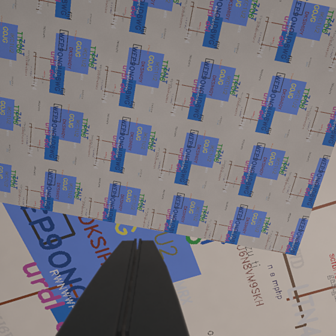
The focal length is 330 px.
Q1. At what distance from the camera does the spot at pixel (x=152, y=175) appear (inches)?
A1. approximately 11 in

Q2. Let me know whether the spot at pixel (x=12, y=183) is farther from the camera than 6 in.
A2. yes

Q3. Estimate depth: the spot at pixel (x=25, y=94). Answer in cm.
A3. approximately 27 cm

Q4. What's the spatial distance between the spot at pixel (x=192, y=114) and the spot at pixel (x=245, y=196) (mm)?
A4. approximately 88 mm

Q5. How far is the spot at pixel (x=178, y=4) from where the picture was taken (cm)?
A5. approximately 25 cm

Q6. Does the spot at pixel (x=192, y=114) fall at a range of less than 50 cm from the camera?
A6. yes

